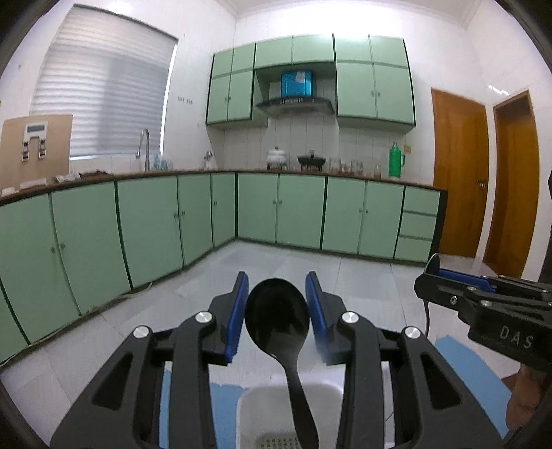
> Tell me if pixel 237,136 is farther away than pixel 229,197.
Yep.
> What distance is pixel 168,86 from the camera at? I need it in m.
1.6
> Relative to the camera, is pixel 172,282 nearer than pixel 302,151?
Yep.
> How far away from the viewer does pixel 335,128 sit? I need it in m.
2.2
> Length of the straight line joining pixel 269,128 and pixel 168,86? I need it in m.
1.4
